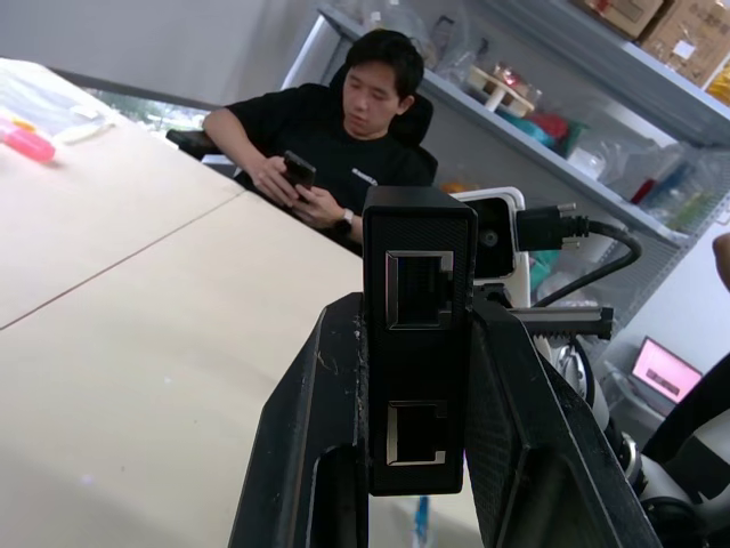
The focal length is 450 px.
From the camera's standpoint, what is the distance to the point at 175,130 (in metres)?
0.875

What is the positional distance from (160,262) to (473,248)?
14.85 inches

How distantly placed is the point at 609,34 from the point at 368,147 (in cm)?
70.5

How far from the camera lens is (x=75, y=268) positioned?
12.96 inches

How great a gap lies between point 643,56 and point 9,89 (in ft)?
4.550

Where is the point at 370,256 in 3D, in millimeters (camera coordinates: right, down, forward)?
(1, -4, 84)

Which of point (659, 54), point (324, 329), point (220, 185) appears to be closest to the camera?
point (324, 329)

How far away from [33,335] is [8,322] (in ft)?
0.049

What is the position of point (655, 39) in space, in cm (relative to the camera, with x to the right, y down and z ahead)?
(77.1, -63.1, 118.2)

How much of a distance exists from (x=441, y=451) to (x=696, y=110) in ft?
5.196

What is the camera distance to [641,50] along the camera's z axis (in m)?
1.186

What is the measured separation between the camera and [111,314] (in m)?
0.310

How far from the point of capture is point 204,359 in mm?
327

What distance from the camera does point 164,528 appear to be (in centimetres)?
21.3

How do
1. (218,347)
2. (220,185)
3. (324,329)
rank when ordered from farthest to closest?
1. (220,185)
2. (218,347)
3. (324,329)

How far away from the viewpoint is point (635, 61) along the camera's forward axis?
1202 mm

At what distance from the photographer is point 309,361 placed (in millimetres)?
72

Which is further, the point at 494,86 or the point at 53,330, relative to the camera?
the point at 494,86

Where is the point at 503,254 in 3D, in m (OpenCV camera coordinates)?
(0.061, -0.010, 0.200)

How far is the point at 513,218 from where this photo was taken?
198 mm

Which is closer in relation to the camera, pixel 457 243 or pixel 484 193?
pixel 457 243

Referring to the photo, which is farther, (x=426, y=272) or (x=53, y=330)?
(x=53, y=330)

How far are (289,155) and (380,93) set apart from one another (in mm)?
311
